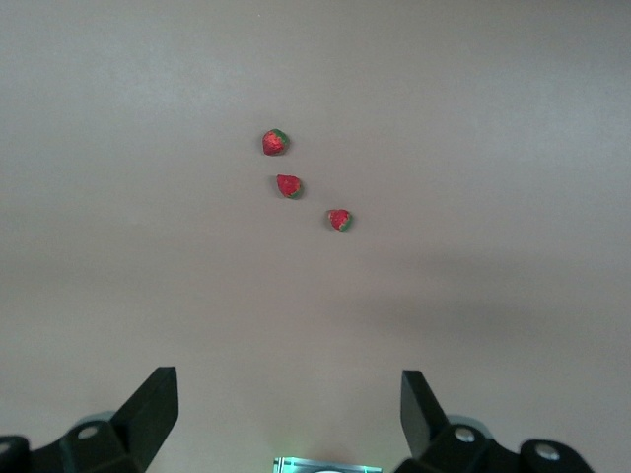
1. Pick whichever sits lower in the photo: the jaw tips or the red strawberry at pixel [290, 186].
the jaw tips
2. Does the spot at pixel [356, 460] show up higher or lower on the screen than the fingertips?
lower
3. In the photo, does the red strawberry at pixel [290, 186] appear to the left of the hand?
yep
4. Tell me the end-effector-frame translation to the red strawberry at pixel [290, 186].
left 2.5 cm / up 8.8 cm / forward 39.7 cm
